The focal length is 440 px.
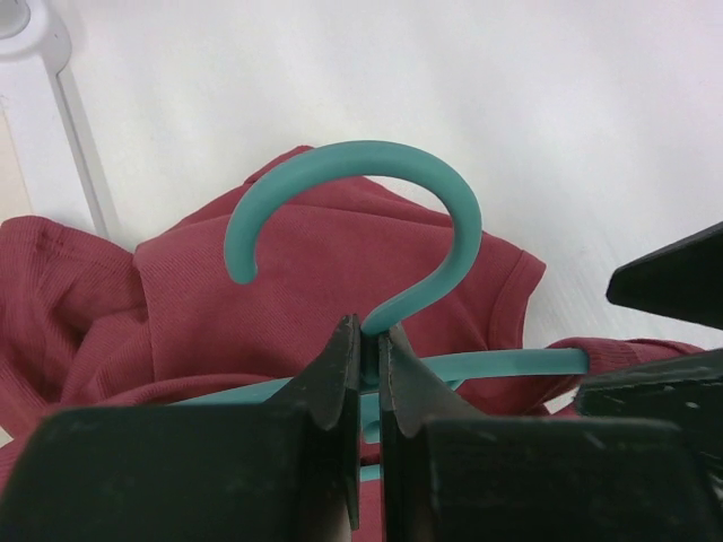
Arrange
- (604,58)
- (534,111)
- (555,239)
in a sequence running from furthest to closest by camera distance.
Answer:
(604,58) > (534,111) > (555,239)

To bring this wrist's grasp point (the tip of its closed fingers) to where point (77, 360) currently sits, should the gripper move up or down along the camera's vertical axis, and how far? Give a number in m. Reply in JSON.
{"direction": "down", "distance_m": 0.028}

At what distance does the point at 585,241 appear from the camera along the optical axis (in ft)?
1.065

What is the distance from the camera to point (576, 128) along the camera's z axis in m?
0.349

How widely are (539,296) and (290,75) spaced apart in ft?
0.787

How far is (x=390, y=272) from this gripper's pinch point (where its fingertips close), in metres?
0.127

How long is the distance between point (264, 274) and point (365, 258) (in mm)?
62

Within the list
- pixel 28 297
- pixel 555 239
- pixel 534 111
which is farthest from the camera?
pixel 534 111

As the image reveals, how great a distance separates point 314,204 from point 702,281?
0.657 feet

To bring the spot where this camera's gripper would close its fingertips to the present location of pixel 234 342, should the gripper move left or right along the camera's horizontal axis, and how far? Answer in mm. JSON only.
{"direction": "left", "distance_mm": 72}

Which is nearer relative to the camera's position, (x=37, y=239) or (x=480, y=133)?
(x=37, y=239)

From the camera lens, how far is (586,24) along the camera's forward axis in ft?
1.243

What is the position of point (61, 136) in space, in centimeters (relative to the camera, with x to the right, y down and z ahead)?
(-18.7, -8.3, 26.7)

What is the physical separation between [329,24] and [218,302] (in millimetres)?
240

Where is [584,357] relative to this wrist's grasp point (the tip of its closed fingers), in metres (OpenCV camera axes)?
(0.076, 0.011, 0.007)

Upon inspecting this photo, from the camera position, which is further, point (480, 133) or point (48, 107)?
point (480, 133)

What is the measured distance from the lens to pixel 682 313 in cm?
14.4

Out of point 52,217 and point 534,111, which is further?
point 534,111

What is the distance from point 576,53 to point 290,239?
298 mm

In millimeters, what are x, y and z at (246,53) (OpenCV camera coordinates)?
(-88, -160, 322)

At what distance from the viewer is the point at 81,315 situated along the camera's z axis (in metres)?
0.241

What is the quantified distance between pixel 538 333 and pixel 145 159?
11.38 inches

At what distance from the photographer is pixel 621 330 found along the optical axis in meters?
0.311

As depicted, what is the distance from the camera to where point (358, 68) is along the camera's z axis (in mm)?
333

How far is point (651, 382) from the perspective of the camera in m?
0.101

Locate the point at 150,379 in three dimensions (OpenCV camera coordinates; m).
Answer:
(-0.109, 0.054, 0.220)

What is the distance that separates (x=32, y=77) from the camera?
27.3 centimetres
